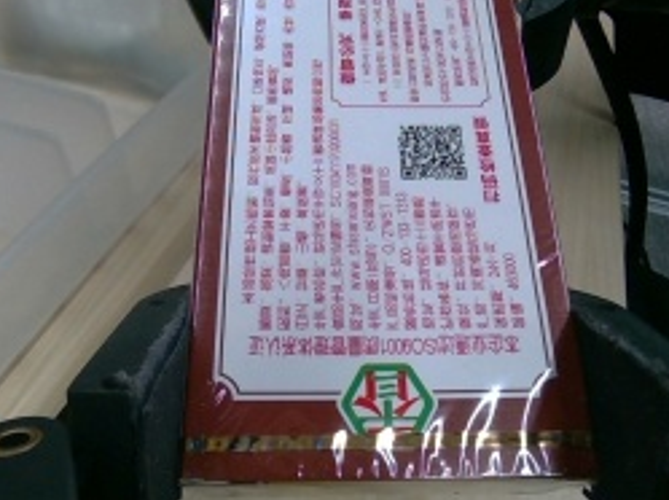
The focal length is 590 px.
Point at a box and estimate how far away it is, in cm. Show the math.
Pixel: (388, 364)
Opposite edges: (202, 225), (552, 225)
Apparent span = 552 − 202 = 350 px
Real span ≈ 5.6 cm
Distance from the camera = focal length × real span ÷ apparent span = 590 × 5.6 ÷ 350 = 9.4 cm
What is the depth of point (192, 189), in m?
0.28
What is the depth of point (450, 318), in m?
0.09
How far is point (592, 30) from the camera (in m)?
0.32
